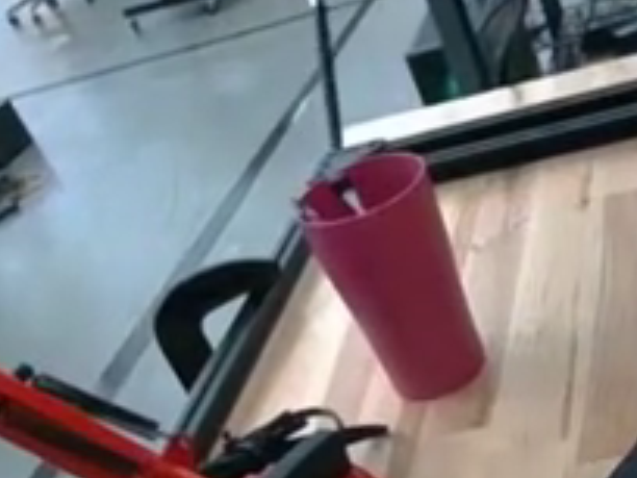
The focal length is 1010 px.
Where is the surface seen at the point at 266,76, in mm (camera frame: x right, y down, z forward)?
(-179, -655, 4407)

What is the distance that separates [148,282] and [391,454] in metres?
2.552

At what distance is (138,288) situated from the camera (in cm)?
305.4

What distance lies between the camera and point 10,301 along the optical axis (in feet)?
10.992

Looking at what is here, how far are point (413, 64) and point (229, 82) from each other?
2133mm

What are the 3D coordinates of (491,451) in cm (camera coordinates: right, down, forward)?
(9.2, 11.4, 53.8)

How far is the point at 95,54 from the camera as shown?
18.781 feet

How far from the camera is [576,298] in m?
0.631

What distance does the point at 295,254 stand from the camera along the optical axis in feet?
2.695

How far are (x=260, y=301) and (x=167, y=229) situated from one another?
8.636ft

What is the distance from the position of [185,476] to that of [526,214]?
1.222 ft

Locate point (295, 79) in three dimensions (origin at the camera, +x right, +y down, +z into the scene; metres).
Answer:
(-0.065, -0.621, 4.222)

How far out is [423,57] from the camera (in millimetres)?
2430

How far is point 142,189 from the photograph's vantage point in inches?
148.60

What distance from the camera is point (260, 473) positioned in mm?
530

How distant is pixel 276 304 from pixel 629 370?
30.4 centimetres

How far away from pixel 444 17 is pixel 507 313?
1303mm

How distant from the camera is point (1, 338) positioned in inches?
123.84

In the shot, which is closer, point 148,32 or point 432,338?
point 432,338
